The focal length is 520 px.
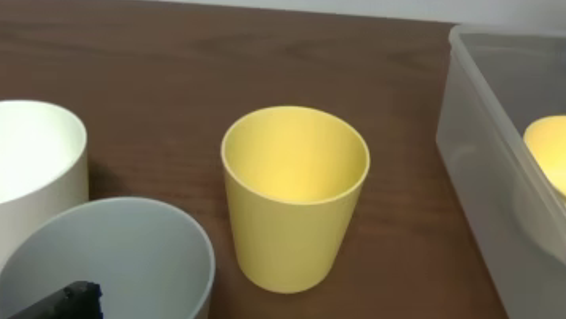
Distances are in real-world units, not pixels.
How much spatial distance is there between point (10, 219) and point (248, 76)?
276 millimetres

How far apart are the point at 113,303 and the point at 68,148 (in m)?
0.08

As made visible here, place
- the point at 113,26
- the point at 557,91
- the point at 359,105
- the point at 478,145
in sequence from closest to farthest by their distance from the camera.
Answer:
the point at 478,145 → the point at 557,91 → the point at 359,105 → the point at 113,26

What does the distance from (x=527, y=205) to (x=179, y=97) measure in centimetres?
29.6

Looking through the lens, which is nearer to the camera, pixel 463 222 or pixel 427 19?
pixel 463 222

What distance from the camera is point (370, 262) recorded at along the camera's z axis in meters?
0.32

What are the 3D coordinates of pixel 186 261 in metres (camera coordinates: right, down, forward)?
(-0.041, 0.043, 0.230)

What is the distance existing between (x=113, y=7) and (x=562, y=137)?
46.5cm

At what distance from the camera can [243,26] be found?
55.9cm

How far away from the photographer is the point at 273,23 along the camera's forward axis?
56.8 centimetres

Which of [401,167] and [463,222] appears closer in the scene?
[463,222]

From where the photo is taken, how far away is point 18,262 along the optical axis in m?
0.21

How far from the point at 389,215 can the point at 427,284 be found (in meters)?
0.06

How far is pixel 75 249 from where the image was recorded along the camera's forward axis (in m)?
0.23

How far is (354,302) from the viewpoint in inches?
11.67

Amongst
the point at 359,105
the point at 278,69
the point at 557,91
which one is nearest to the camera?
the point at 557,91

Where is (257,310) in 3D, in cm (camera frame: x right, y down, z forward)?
(-1.3, 8.2, 29.0)

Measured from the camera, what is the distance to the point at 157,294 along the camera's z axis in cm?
25.7

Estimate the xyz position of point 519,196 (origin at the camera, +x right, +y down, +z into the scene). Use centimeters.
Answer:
(12.2, 1.9, 25.5)

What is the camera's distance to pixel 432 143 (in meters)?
0.42

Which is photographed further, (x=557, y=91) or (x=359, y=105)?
(x=359, y=105)

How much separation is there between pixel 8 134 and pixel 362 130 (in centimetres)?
25.2

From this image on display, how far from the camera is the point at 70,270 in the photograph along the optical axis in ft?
0.77
